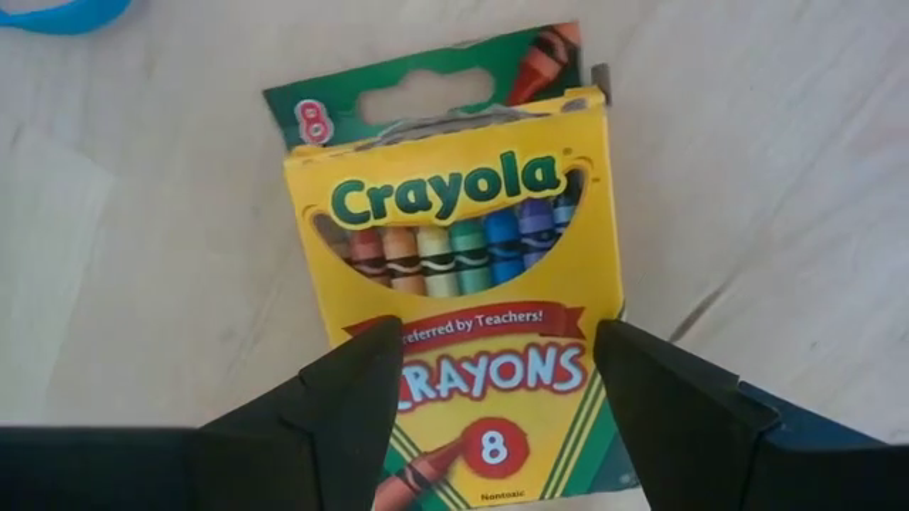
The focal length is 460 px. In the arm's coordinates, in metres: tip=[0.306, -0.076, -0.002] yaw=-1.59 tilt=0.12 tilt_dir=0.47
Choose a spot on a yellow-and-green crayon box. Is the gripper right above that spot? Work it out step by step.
Yellow-and-green crayon box: at (472, 253)
Going straight down, the gripper lands at: (501, 340)
Error right in the picture ≈ -0.006 m
Error up in the picture ≈ 0.022 m
Picture right, in the arm's axes = (cos(yaw), sin(yaw)) = (cos(-1.59), sin(-1.59)) = (-0.019, -1.000)
Picture up, in the arm's axes = (-sin(yaw), cos(yaw)) = (1.000, -0.019)
Move = error right × picture right + error up × picture up = -0.006 × (-0.019, -1.000) + 0.022 × (1.000, -0.019) = (0.022, 0.006) m
Goal = tip + move = (0.306, -0.076) + (0.022, 0.006) = (0.328, -0.070) m
Length of the move = √(0.022² + 0.006²) = 0.023 m
Lined up (within 0.02 m)? 0.023 ≥ 0.02, so no
